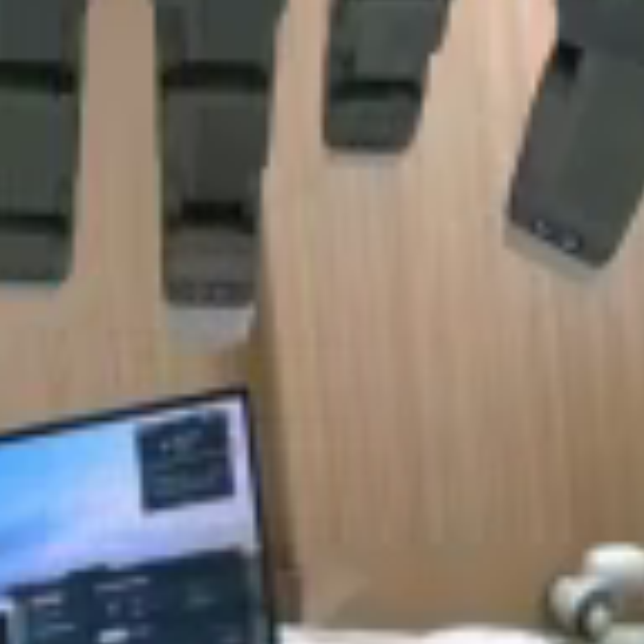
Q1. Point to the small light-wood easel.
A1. not in the image

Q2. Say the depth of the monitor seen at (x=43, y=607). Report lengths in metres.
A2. 1.00

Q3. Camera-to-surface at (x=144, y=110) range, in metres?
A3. 2.75

